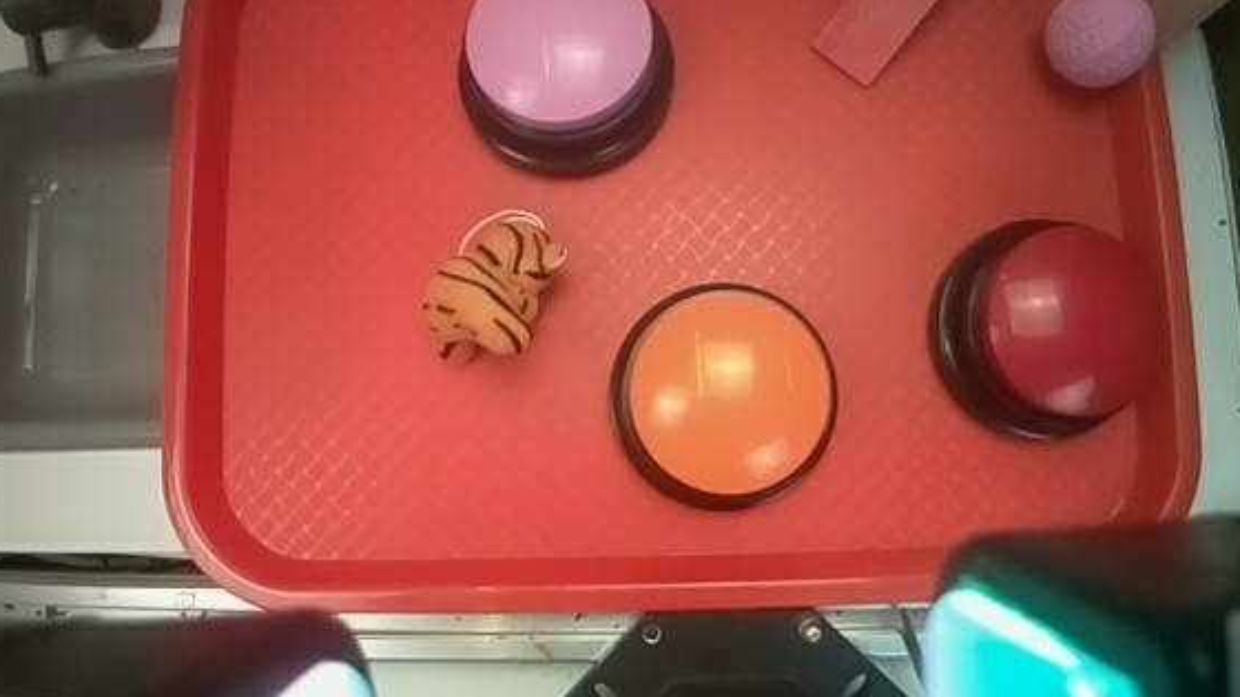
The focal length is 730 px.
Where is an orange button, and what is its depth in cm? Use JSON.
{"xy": [722, 390], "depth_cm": 27.1}
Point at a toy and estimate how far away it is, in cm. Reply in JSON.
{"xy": [492, 286], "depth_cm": 27.0}
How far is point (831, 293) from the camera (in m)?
0.304
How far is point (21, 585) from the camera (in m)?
0.302
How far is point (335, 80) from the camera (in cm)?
30.6
